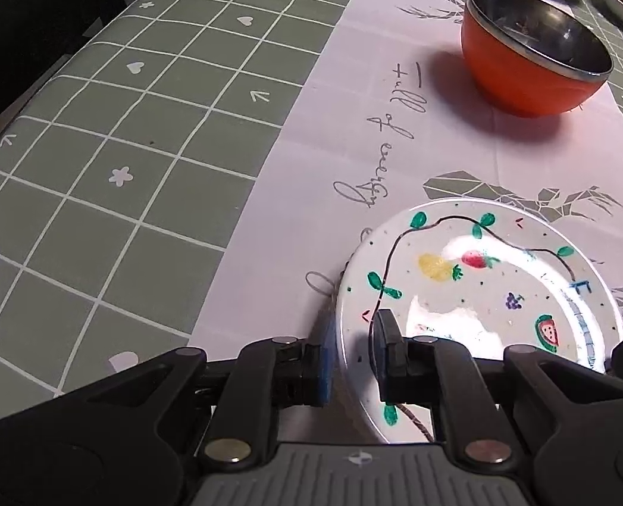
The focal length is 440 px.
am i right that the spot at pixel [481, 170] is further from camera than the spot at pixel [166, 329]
yes

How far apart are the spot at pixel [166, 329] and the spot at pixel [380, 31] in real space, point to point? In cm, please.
around 30.0 centimetres

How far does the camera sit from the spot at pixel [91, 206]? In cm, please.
around 21.4 centimetres

